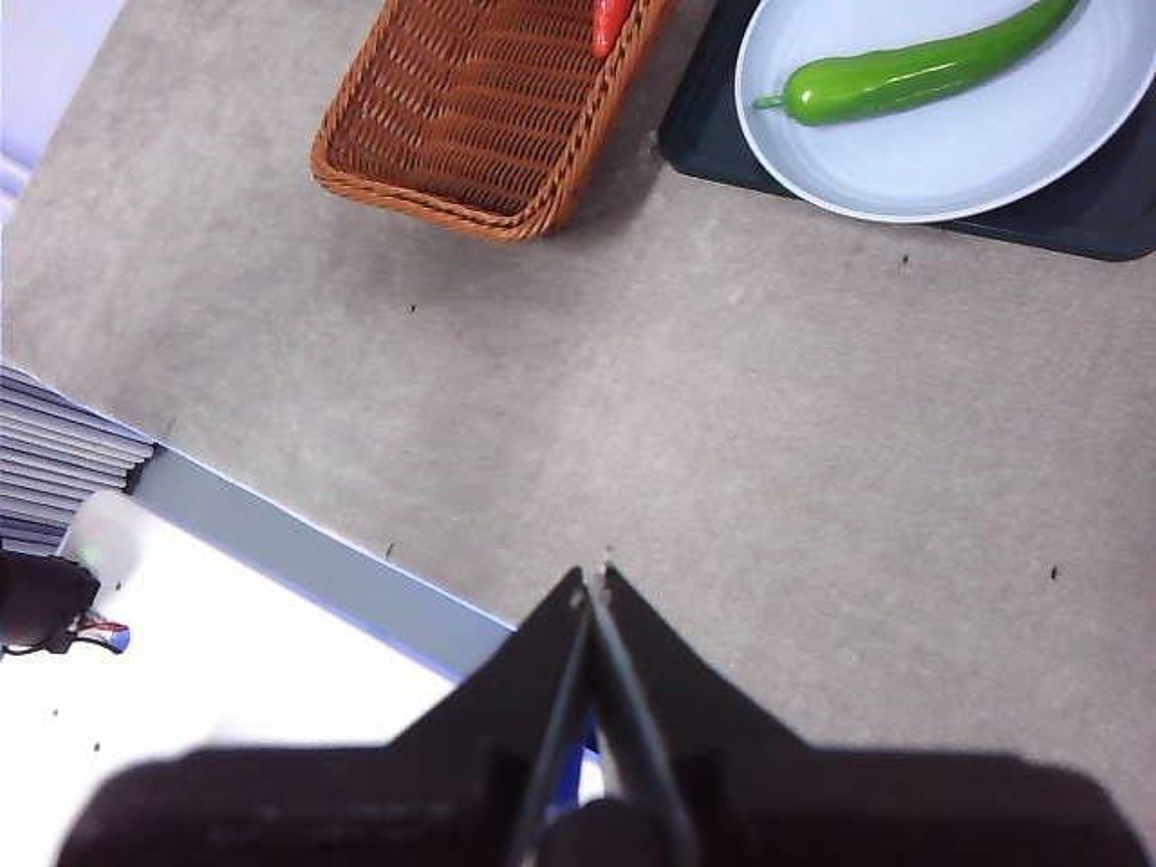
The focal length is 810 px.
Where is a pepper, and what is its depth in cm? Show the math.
Position in the image: (918, 73)
Edges: (912, 45), (927, 101)
Apparent size = √((927 − 912)² + (101 − 45)²) = 58 px
Physical size ≈ 2.8 cm
Depth = focal length × physical size / apparent size = 810 × 2.8 / 58 = 39.1 cm
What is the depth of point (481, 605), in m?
0.453
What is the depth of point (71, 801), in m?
0.544
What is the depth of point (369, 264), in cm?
55.7
